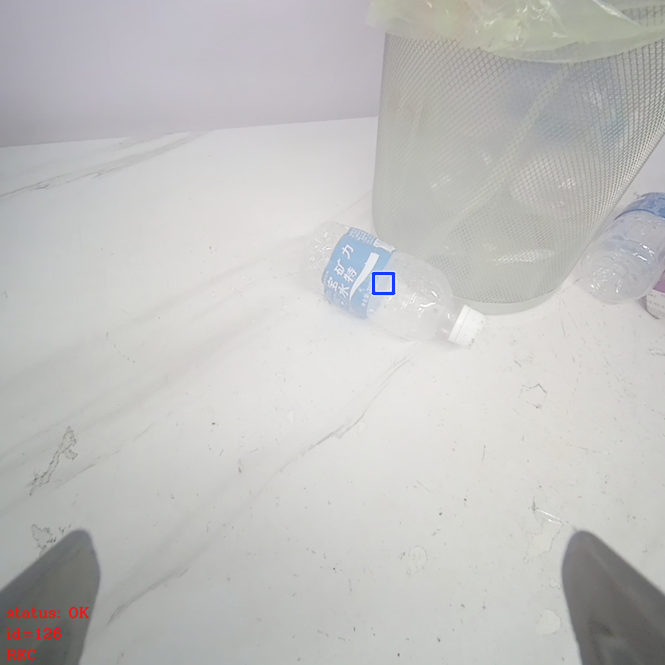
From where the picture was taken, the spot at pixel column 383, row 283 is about 0.387 m away.
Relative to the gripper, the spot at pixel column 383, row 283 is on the right.
